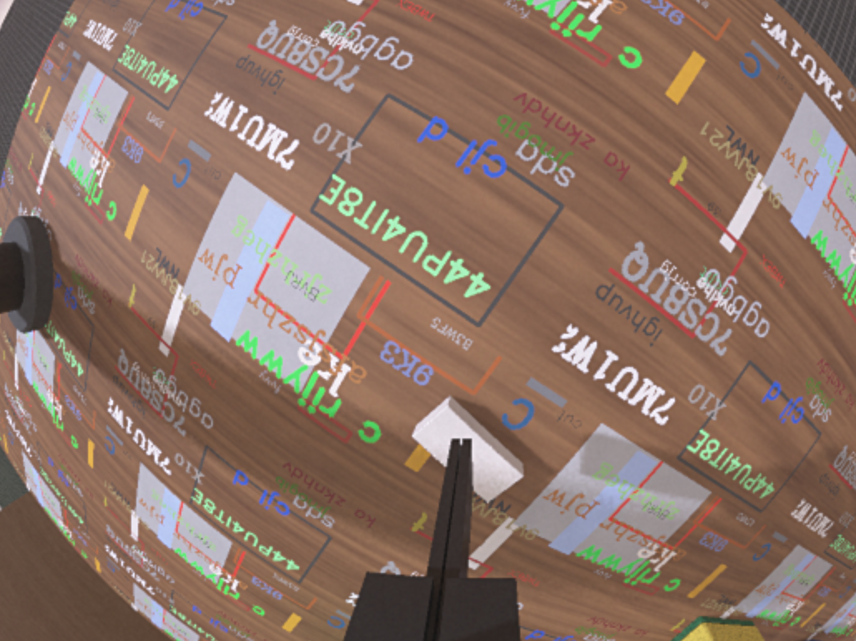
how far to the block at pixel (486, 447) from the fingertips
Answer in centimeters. 2.8 cm
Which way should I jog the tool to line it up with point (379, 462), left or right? left
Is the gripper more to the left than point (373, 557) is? no
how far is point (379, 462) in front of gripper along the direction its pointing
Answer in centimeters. 3.8 cm
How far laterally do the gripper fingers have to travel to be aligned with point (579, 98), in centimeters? right: 4.6 cm
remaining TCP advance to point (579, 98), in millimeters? 39 mm
